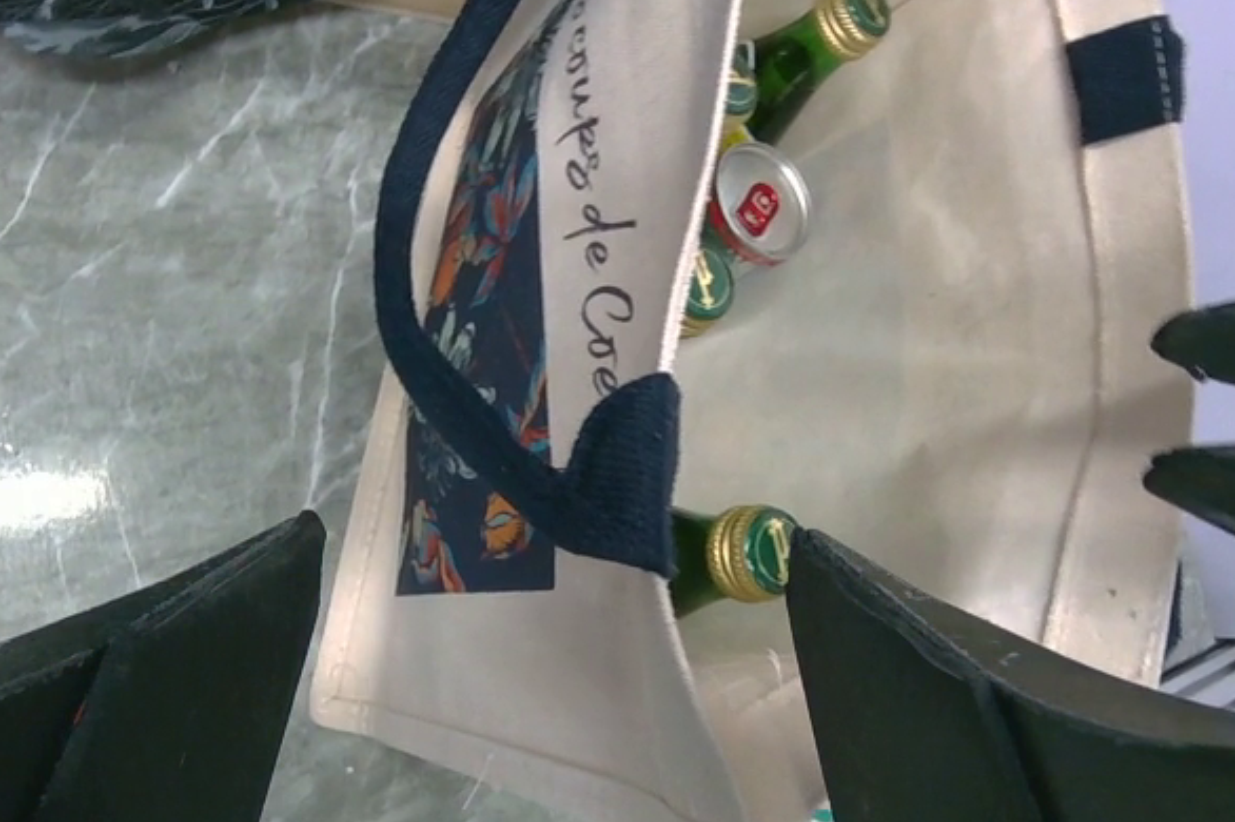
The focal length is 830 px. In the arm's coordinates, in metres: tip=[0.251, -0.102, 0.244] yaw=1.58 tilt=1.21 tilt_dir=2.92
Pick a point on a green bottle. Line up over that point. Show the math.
Green bottle: at (848, 22)
Going straight down, the gripper lands at: (291, 607)
Offset right in the image ≈ 0.141 m
Offset up in the image ≈ 0.212 m
Image right, in the arm's axes = (cos(yaw), sin(yaw)) = (cos(1.58), sin(1.58)) = (-0.009, 1.000)
Image up, in the arm's axes = (-sin(yaw), cos(yaw)) = (-1.000, -0.009)
Move = offset right * image right + offset up * image up = 0.141 * (-0.009, 1.000) + 0.212 * (-1.000, -0.009) = (-0.213, 0.139) m
New position = tip + move = (0.251, -0.102) + (-0.213, 0.139) = (0.038, 0.037) m
Distance to move = sqrt((-0.213)^2 + 0.139^2) = 0.254 m
Already lined up (within 0.02 m)? 0.254 >= 0.02, so no
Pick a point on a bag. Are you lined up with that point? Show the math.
Bag: at (941, 386)
Going straight down, the gripper lands at: (291, 607)
Offset right in the image ≈ 0.193 m
Offset up in the image ≈ 0.081 m
Image right, in the arm's axes = (cos(yaw), sin(yaw)) = (cos(1.58), sin(1.58)) = (-0.009, 1.000)
Image up, in the arm's axes = (-sin(yaw), cos(yaw)) = (-1.000, -0.009)
Move = offset right * image right + offset up * image up = 0.193 * (-0.009, 1.000) + 0.081 * (-1.000, -0.009) = (-0.083, 0.192) m
New position = tip + move = (0.251, -0.102) + (-0.083, 0.192) = (0.168, 0.090) m
Distance to move = sqrt((-0.083)^2 + 0.192^2) = 0.209 m
Lined up (within 0.02 m)? 0.209 >= 0.02, so no
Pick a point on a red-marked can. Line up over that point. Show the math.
Red-marked can: at (759, 216)
Going straight down, the gripper lands at: (291, 607)
Offset right in the image ≈ 0.140 m
Offset up in the image ≈ 0.156 m
Image right, in the arm's axes = (cos(yaw), sin(yaw)) = (cos(1.58), sin(1.58)) = (-0.009, 1.000)
Image up, in the arm's axes = (-sin(yaw), cos(yaw)) = (-1.000, -0.009)
Move = offset right * image right + offset up * image up = 0.140 * (-0.009, 1.000) + 0.156 * (-1.000, -0.009) = (-0.157, 0.139) m
New position = tip + move = (0.251, -0.102) + (-0.157, 0.139) = (0.094, 0.037) m
Distance to move = sqrt((-0.157)^2 + 0.139^2) = 0.210 m
Already lined up (within 0.02 m)? 0.210 >= 0.02, so no
